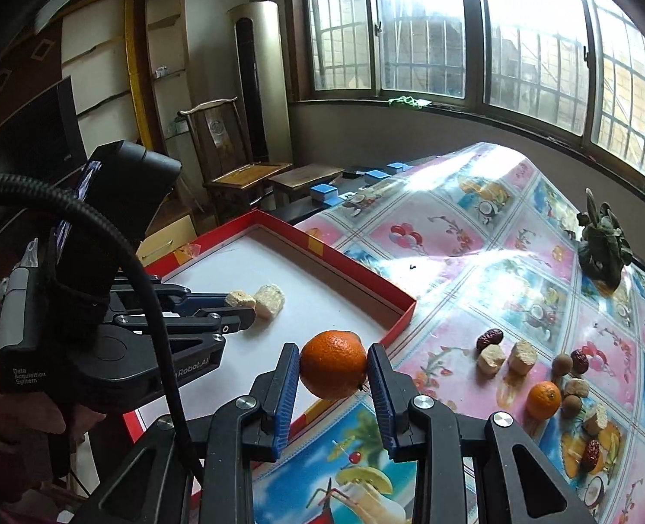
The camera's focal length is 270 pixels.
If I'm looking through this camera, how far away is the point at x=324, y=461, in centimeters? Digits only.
15.0

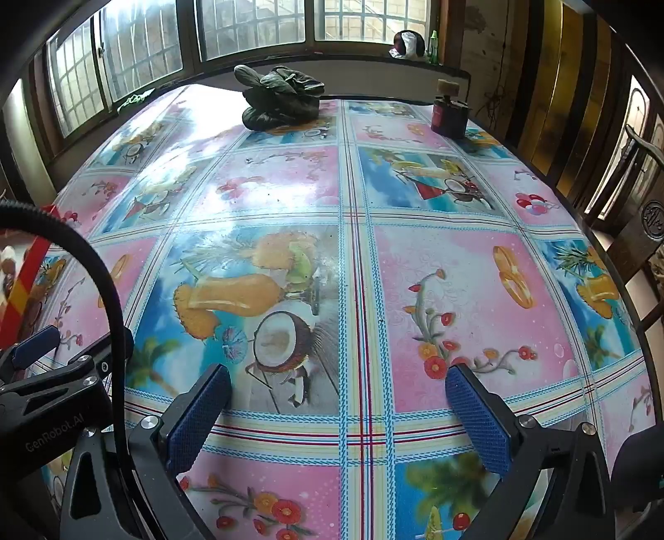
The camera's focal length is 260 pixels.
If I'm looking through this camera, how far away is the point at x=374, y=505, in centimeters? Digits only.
7.9

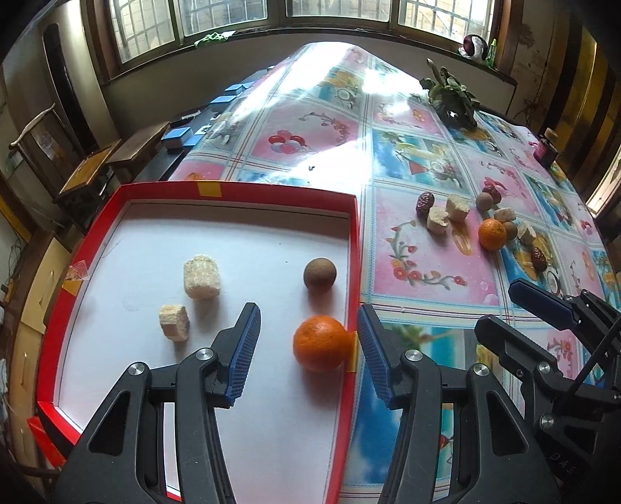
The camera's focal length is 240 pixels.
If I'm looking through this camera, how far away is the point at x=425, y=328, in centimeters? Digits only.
16.2

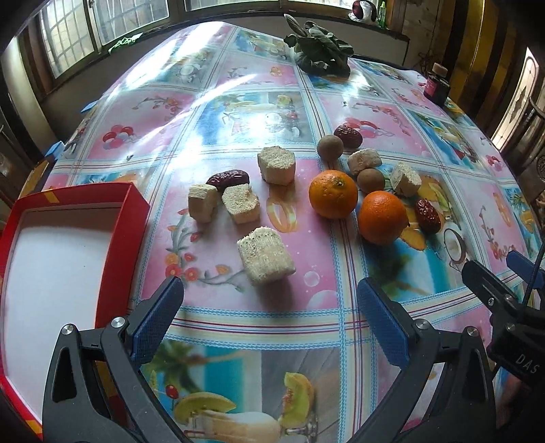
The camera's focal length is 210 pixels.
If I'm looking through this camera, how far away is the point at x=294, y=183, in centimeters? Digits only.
16.1

